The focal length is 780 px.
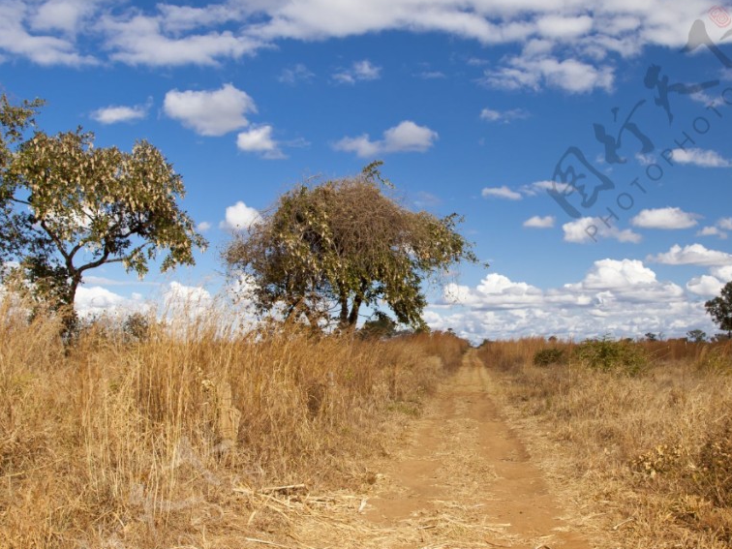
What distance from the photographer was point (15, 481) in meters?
5.65

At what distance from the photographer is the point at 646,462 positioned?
6.48 meters

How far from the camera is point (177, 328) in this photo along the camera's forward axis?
745 cm

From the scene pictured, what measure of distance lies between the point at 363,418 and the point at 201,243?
684 centimetres

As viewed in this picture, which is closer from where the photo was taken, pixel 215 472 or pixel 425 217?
pixel 215 472

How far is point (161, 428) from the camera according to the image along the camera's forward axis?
21.3 ft

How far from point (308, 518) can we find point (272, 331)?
3931mm

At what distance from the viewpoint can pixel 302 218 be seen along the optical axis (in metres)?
18.5

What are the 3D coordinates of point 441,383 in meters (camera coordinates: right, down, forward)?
(2.11, 2.98, 21.18)

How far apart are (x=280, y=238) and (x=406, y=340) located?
17.4ft

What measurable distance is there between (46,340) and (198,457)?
9.69 feet

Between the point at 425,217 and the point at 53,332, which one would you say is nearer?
the point at 53,332

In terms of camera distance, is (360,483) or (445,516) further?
(360,483)

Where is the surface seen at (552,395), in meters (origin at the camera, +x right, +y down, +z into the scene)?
(3.36, 2.16, 13.69)

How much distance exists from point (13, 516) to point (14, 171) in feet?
28.9

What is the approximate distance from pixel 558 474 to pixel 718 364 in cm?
342

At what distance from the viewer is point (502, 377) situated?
23663 millimetres

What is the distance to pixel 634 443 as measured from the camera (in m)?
7.40

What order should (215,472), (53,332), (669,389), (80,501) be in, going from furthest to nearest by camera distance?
(669,389), (53,332), (215,472), (80,501)

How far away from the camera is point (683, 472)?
19.5ft

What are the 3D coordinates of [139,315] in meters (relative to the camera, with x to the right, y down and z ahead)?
(-2.11, 0.38, 7.57)

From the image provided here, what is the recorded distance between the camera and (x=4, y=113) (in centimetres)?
1214

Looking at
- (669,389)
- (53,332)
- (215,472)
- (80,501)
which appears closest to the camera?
(80,501)
